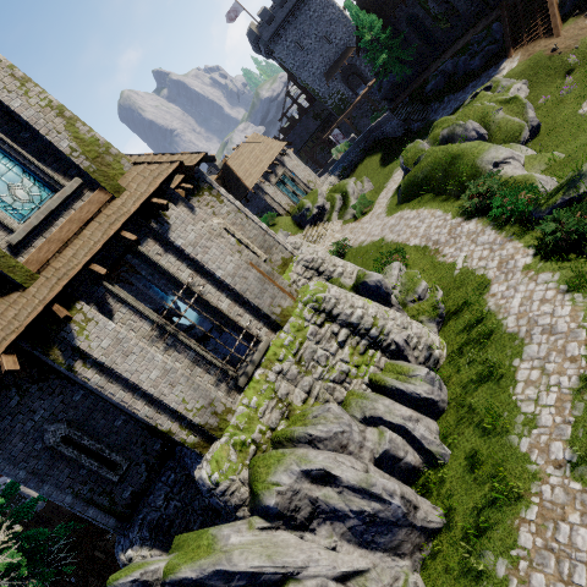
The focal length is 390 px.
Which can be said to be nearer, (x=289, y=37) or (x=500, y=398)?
(x=500, y=398)

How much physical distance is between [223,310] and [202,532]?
5.84m

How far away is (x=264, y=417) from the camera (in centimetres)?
1130

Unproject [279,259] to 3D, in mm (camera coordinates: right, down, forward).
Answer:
(-639, -1463, 16880)

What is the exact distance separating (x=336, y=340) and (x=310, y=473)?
173 inches

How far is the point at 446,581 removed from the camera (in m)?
9.21

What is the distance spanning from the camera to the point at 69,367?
9.60m

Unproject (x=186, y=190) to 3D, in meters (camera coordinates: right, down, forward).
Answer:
(-4.15, -3.99, 14.91)

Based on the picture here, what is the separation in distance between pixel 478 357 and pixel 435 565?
5.97 metres

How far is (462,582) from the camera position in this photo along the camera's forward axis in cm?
897

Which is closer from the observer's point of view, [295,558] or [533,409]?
[295,558]

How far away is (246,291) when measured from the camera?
12.2 meters

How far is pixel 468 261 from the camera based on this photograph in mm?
16003

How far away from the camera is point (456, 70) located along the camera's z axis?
32.9 metres

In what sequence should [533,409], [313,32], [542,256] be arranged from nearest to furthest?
[533,409] → [542,256] → [313,32]

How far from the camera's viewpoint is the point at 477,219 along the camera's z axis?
56.9 ft

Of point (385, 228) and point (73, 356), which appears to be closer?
point (73, 356)

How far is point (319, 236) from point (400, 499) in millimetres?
22516

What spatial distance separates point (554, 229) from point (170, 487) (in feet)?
49.7

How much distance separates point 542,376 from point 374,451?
4892 millimetres

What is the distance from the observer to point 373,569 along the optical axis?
9564 mm

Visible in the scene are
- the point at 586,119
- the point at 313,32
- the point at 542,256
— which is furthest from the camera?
the point at 313,32

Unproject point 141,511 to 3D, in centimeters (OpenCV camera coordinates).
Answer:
(-479, 684, 1217)
